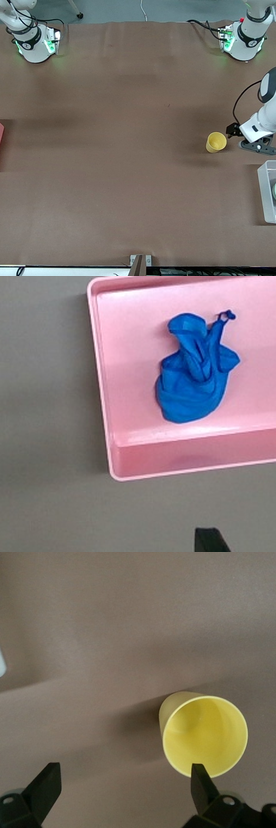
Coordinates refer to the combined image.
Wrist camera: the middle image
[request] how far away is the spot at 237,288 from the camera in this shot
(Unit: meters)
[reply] About 0.622 m from the camera.
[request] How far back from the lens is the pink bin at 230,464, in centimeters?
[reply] About 57.7 cm.
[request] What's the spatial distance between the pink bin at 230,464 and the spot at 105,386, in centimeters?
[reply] The distance is about 19.1 cm.
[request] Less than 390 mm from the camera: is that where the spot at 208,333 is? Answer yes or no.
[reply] no
